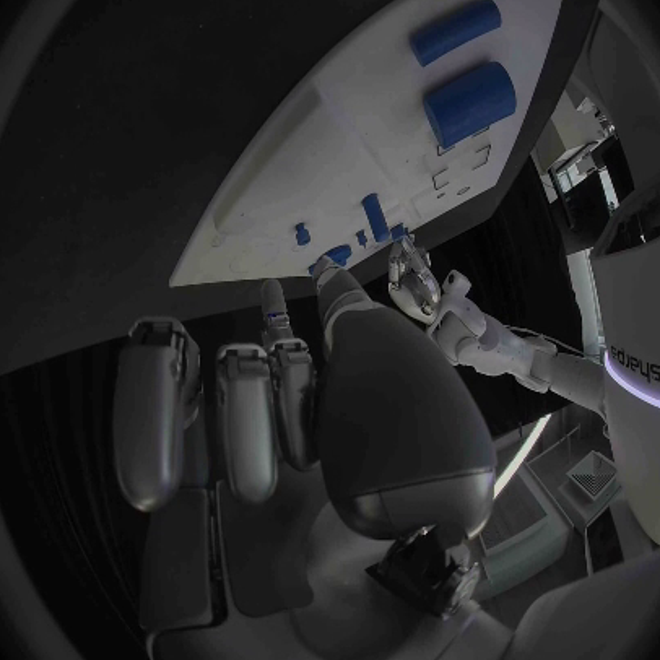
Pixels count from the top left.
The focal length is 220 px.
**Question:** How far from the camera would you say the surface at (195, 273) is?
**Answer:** About 0.213 m.

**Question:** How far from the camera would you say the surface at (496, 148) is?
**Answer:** About 0.186 m.

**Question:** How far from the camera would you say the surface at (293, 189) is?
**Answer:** About 0.144 m.

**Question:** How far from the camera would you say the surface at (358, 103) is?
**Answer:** About 0.107 m.

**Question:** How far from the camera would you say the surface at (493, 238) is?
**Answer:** About 1.172 m.

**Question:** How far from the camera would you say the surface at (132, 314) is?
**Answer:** About 0.217 m.

